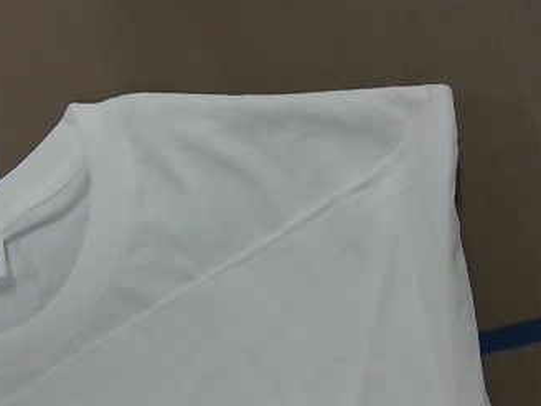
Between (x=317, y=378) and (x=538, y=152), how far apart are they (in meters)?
0.15

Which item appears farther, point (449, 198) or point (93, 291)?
point (93, 291)

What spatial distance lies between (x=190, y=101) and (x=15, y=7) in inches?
4.83

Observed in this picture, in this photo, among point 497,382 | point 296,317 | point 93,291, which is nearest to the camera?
point 497,382

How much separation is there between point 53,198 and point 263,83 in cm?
13.2

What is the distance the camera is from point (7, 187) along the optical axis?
42.7 centimetres

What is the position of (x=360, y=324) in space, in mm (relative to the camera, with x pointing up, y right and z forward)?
(-56, 42, 357)

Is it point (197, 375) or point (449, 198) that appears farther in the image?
point (197, 375)

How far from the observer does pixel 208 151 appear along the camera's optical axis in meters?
0.39

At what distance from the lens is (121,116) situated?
1.321 feet

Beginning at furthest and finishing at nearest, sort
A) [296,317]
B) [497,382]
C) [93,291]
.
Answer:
[93,291] → [296,317] → [497,382]

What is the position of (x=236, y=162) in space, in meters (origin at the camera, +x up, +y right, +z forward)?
(0.020, -0.017, 0.380)

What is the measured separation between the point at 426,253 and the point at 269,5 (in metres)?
0.14

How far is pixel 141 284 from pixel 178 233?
3.4 centimetres

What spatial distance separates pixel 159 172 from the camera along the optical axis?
0.40m

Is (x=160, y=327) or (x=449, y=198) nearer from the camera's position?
(x=449, y=198)

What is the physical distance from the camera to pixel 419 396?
0.35 metres

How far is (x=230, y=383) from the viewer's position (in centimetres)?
38.1

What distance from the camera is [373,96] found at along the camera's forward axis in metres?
0.35

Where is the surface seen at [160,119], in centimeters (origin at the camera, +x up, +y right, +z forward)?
(4.3, -5.6, 39.4)

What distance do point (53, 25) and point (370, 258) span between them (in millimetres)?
215

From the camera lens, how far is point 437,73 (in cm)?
34.8

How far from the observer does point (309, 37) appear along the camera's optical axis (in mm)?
368
